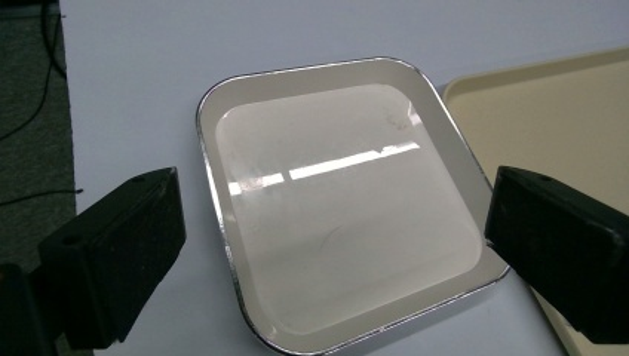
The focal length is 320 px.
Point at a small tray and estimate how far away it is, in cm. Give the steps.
Pixel: (350, 187)
Opposite edges: (320, 66), (384, 329)
Apparent span = √((384 − 320)² + (329 − 66)²) = 271 px
Actual span ≈ 15.7 cm
Depth = focal length × actual span ÷ apparent span = 320 × 15.7 ÷ 271 = 18.5 cm
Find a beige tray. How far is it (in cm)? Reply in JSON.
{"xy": [540, 114], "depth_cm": 24.0}
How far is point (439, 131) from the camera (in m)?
0.208
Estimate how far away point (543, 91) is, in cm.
25.1
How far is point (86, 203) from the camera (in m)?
0.161
